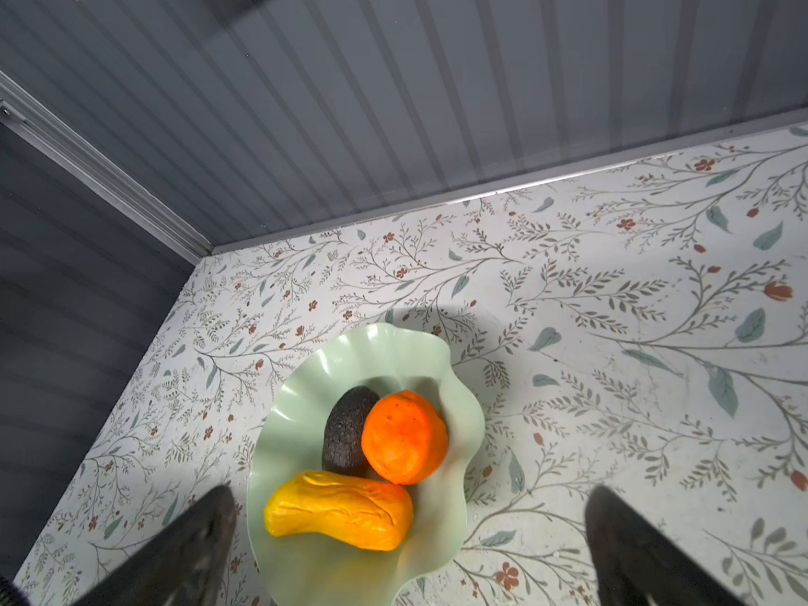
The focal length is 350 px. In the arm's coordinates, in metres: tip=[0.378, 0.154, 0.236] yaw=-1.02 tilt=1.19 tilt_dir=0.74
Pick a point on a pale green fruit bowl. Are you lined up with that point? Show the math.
Pale green fruit bowl: at (330, 580)
Spot straight below the gripper: (539, 568)
Error right in the image ≈ -0.151 m
Error up in the image ≈ -0.003 m
Image right, in the arm's axes = (cos(yaw), sin(yaw)) = (cos(-1.02), sin(-1.02)) = (0.523, -0.852)
Image up, in the arm's axes = (-sin(yaw), cos(yaw)) = (0.852, 0.523)
Move = error right × image right + error up × image up = -0.151 × (0.523, -0.852) + (-0.003) × (0.852, 0.523) = (-0.082, 0.127) m
Goal = tip + move = (0.378, 0.154) + (-0.082, 0.127) = (0.296, 0.281) m
Distance to move = √((-0.082)² + 0.127²) = 0.151 m
Lined up (within 0.02 m)? 0.151 ≥ 0.02, so no
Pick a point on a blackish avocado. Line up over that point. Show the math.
Blackish avocado: at (344, 458)
Spot straight below the gripper: (539, 568)
Error right in the image ≈ -0.148 m
Error up in the image ≈ 0.080 m
Image right, in the arm's axes = (cos(yaw), sin(yaw)) = (cos(-1.02), sin(-1.02)) = (0.523, -0.852)
Image up, in the arm's axes = (-sin(yaw), cos(yaw)) = (0.852, 0.523)
Move = error right × image right + error up × image up = -0.148 × (0.523, -0.852) + 0.080 × (0.852, 0.523) = (-0.009, 0.168) m
Goal = tip + move = (0.378, 0.154) + (-0.009, 0.168) = (0.369, 0.322) m
Distance to move = √((-0.009)² + 0.168²) = 0.168 m
Lined up before moving (within 0.02 m)? 0.168 ≥ 0.02, so no
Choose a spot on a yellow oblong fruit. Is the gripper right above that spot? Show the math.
Yellow oblong fruit: at (358, 510)
Spot straight below the gripper: (539, 568)
Error right in the image ≈ -0.122 m
Error up in the image ≈ 0.036 m
Image right, in the arm's axes = (cos(yaw), sin(yaw)) = (cos(-1.02), sin(-1.02)) = (0.523, -0.852)
Image up, in the arm's axes = (-sin(yaw), cos(yaw)) = (0.852, 0.523)
Move = error right × image right + error up × image up = -0.122 × (0.523, -0.852) + 0.036 × (0.852, 0.523) = (-0.033, 0.123) m
Goal = tip + move = (0.378, 0.154) + (-0.033, 0.123) = (0.345, 0.277) m
Distance to move = √((-0.033)² + 0.123²) = 0.127 m
Lined up (within 0.02 m)? 0.127 ≥ 0.02, so no
